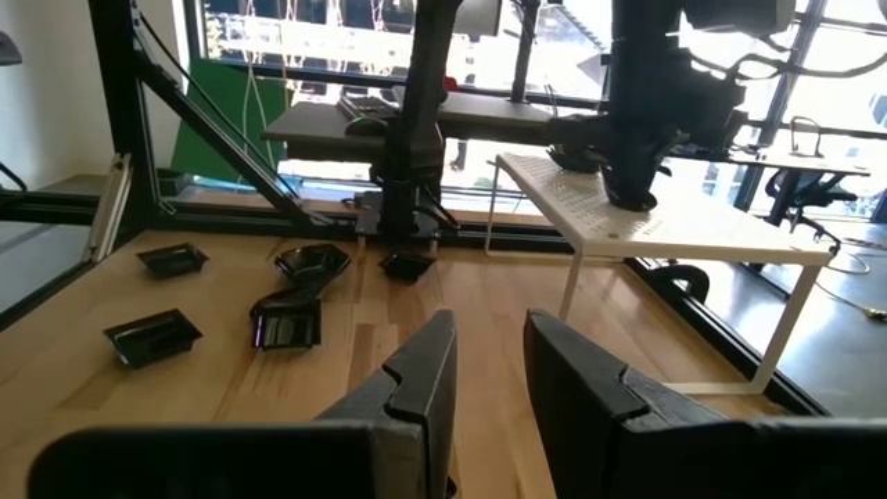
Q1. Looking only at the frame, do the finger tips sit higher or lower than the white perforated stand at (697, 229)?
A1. In the frame, the finger tips appear lower than the white perforated stand at (697, 229).

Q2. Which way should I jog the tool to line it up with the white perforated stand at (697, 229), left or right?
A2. Right.

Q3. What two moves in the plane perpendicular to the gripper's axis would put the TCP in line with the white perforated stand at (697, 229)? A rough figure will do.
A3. Move the gripper 0.21 m right and 0.07 m down.

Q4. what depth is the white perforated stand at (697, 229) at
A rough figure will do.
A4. The depth is 0.40 m.

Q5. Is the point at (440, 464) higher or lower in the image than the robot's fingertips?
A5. The point at (440, 464) is lower in the image.

